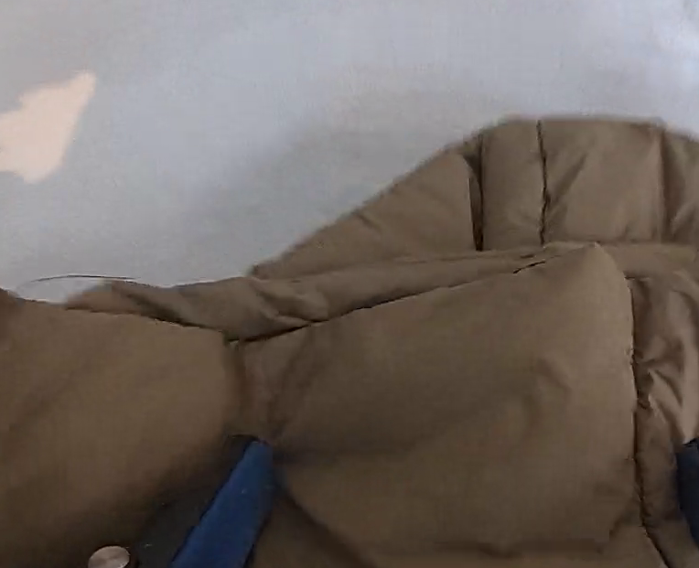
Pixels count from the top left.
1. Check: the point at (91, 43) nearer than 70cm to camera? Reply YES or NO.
YES.
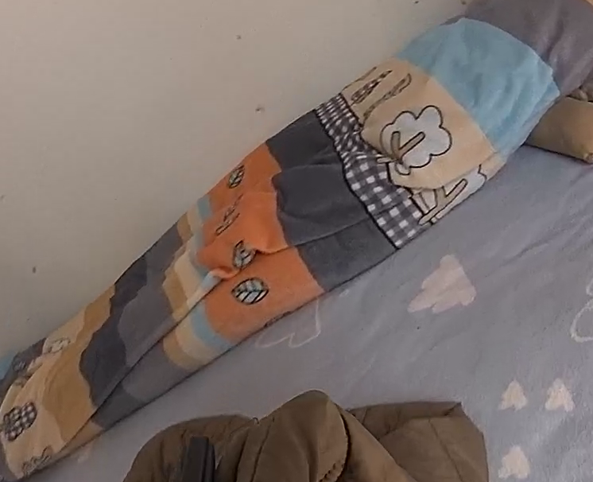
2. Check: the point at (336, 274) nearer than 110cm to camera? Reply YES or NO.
YES.
